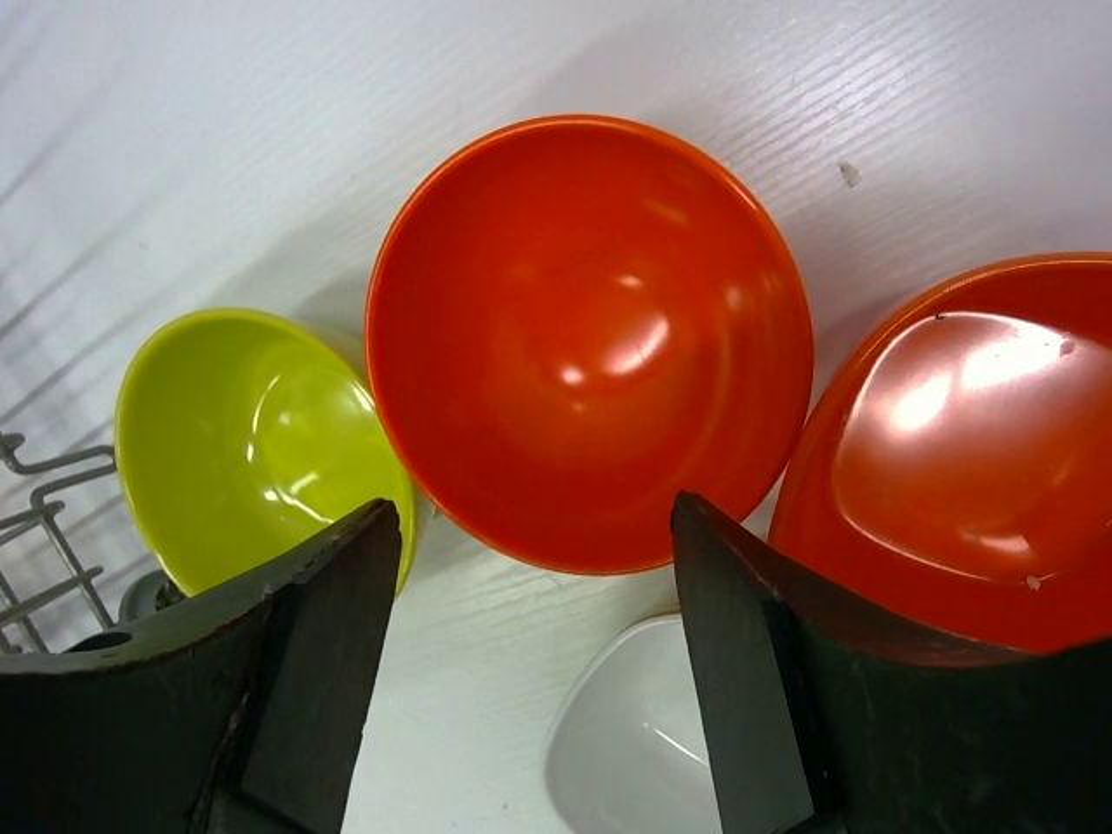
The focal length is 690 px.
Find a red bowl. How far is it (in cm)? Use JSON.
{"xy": [588, 322], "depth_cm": 20.1}
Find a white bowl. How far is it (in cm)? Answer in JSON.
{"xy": [628, 768], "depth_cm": 23.7}
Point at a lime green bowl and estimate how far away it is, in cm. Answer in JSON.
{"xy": [252, 443], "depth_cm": 26.1}
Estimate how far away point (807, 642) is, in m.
0.072
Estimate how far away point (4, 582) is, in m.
0.282
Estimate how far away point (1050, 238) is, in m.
0.180
